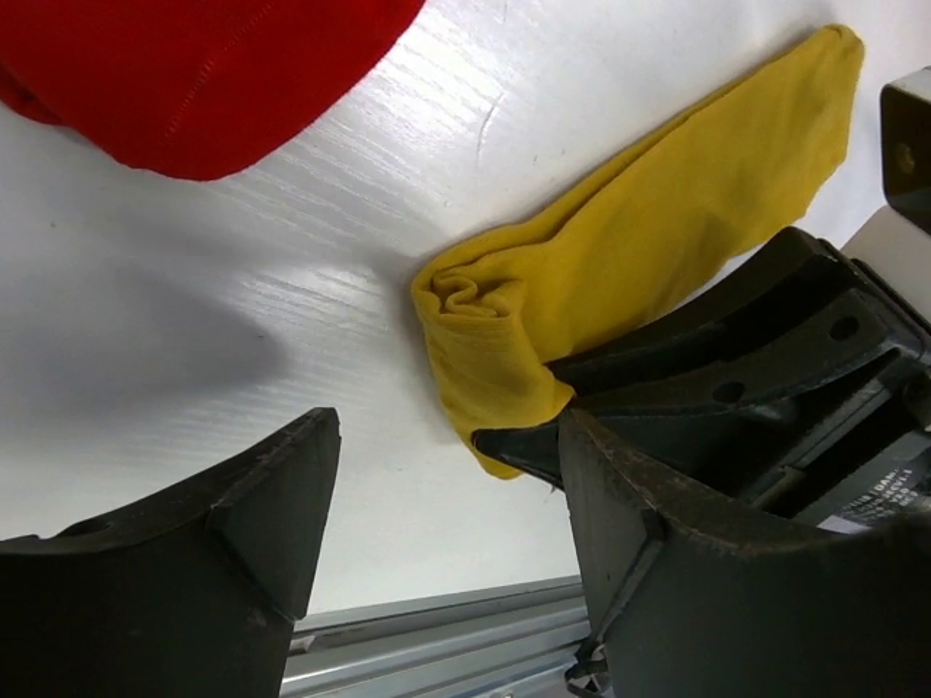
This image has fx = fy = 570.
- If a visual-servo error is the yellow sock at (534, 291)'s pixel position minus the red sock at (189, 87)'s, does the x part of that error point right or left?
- Right.
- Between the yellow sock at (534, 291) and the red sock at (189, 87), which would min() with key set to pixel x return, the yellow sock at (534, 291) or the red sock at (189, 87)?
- The red sock.
